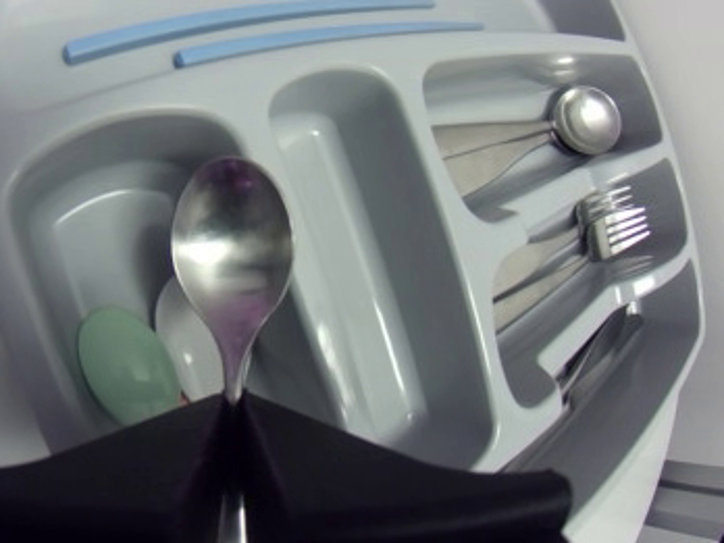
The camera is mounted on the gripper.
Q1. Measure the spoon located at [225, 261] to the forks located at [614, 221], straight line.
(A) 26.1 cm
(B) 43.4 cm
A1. (A) 26.1 cm

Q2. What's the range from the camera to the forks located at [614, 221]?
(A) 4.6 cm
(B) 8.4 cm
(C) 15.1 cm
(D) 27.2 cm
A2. (D) 27.2 cm

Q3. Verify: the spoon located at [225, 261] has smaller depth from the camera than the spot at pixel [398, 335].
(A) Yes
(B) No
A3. (A) Yes

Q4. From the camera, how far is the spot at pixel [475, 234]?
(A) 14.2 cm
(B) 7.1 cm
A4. (A) 14.2 cm

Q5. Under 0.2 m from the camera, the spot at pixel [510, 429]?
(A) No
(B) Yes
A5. (B) Yes

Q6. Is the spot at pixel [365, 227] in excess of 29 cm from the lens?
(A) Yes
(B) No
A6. (B) No

